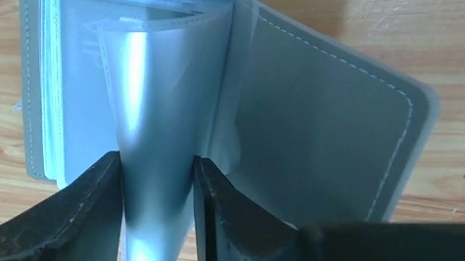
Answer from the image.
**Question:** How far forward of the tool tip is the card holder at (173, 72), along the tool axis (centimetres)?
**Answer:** 0.9 centimetres forward.

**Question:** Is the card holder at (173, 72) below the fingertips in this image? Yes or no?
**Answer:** No.

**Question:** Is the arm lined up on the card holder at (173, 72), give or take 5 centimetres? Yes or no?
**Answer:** Yes.

